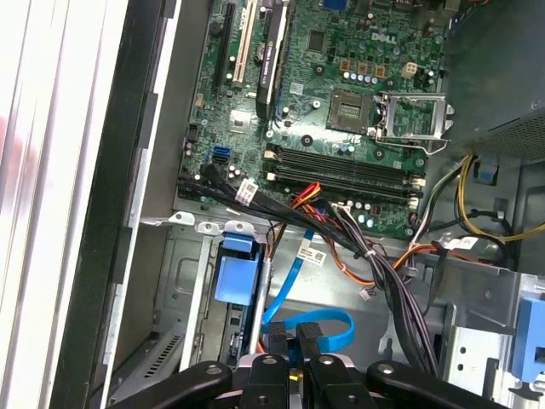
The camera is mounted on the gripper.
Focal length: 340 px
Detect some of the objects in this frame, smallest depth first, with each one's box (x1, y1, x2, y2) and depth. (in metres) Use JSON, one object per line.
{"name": "blue plastic drive bracket", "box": [511, 297, 545, 383], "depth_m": 0.188}
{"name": "blue plastic drive bracket", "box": [215, 233, 261, 306], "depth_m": 0.198}
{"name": "black cable bundle", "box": [331, 208, 439, 376], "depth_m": 0.235}
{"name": "black cable bundle", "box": [181, 164, 358, 252], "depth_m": 0.268}
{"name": "yellow cable", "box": [458, 156, 545, 242], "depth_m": 0.327}
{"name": "green motherboard", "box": [181, 0, 445, 239], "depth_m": 0.344}

